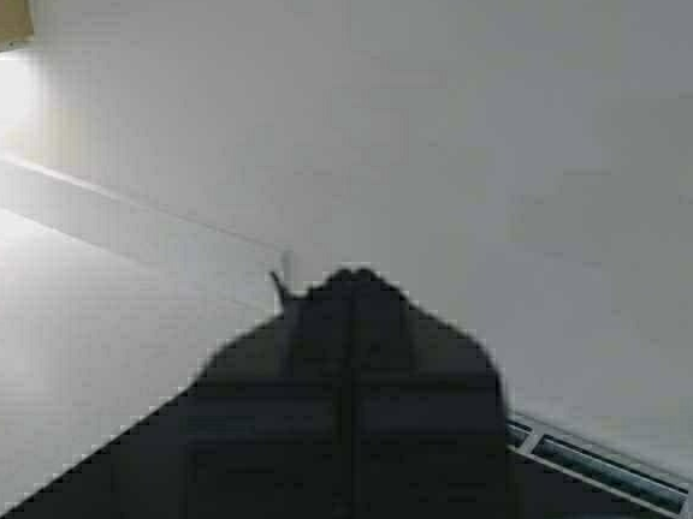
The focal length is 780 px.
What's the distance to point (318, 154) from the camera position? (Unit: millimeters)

about 850 mm

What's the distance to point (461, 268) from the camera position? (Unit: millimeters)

about 797 mm

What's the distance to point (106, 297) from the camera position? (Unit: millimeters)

about 1037 mm

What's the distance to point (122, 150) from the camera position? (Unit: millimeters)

about 1048 mm

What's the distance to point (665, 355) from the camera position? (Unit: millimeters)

about 699 mm

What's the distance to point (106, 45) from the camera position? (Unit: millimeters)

about 987 mm

